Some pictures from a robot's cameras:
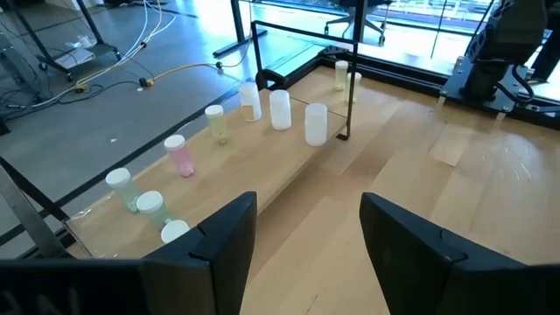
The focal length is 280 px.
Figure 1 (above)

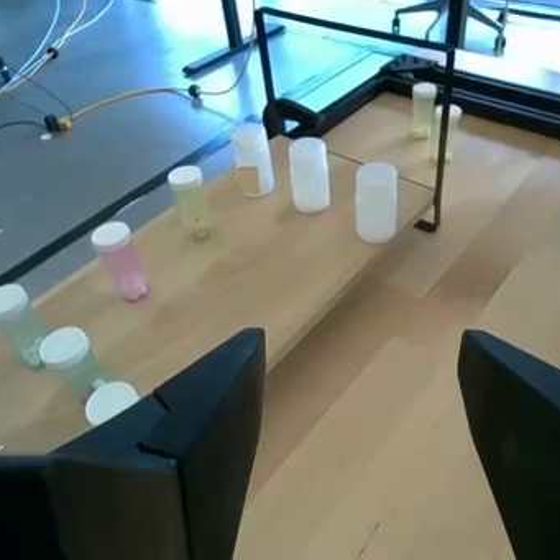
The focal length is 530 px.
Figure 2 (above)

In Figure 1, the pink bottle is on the left.
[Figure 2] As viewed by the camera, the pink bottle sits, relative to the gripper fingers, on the left.
